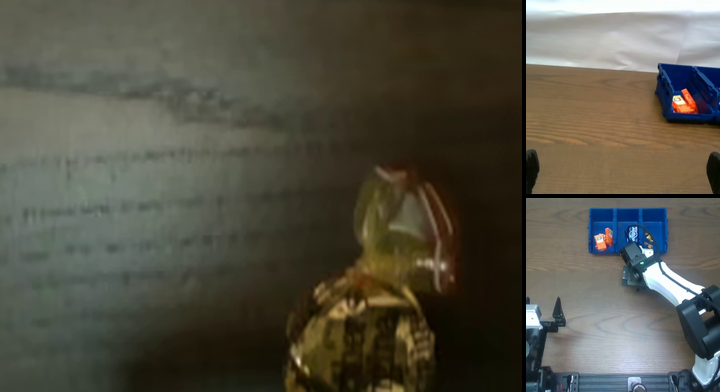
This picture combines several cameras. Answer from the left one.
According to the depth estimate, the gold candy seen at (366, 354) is 0.103 metres from the camera.
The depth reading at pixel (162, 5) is 0.119 metres.
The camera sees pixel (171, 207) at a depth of 0.121 metres.
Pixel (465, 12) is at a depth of 0.113 metres.
